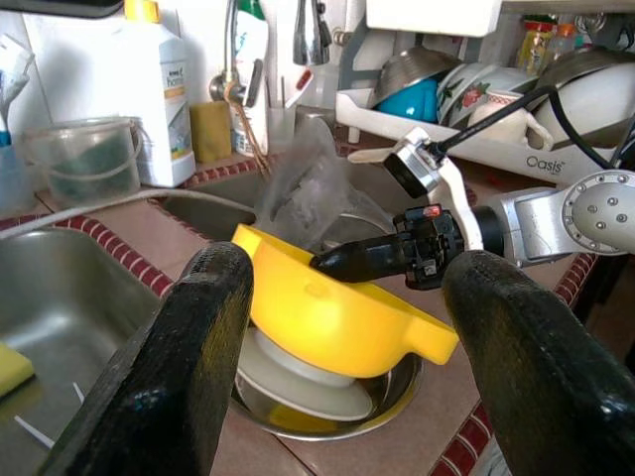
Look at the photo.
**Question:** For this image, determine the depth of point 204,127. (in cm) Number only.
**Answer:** 64.3

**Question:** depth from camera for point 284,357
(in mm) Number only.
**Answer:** 250

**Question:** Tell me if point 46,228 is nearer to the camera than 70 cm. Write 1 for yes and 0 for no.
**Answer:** 1

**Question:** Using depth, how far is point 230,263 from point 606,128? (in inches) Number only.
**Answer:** 26.2

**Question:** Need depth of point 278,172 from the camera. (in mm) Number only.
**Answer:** 725

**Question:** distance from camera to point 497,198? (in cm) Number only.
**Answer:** 30.4

